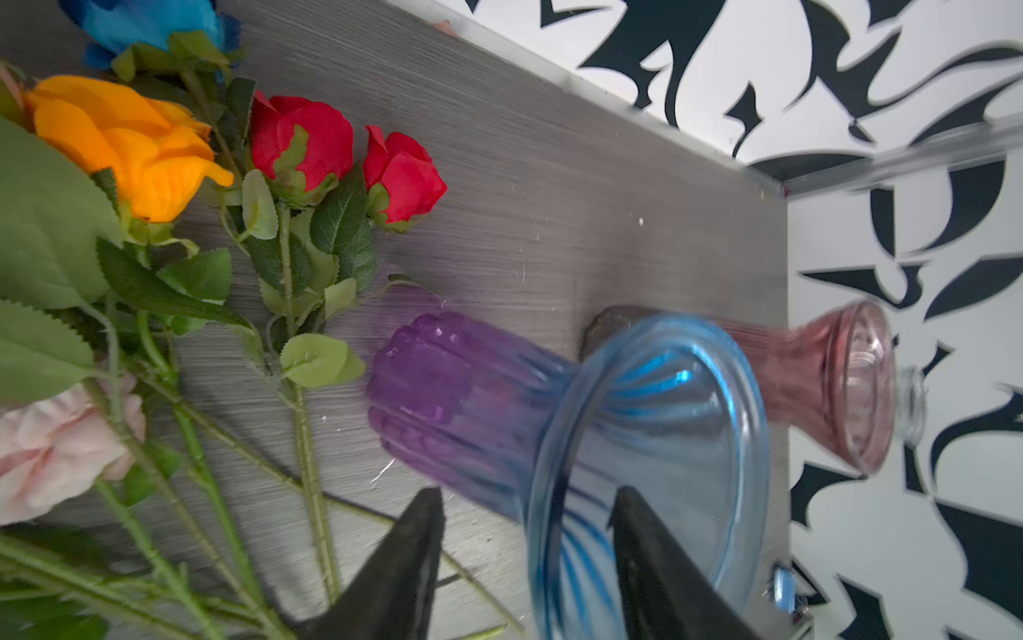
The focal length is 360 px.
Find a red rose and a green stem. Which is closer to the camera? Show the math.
Red rose: pixel (399, 167), depth: about 22.1 cm
Green stem: pixel (168, 574), depth: about 19.3 cm
Comparison: 19.3 < 22.1
Closer: green stem
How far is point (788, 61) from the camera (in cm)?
38.5
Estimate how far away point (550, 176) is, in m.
0.359
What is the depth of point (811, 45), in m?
0.365
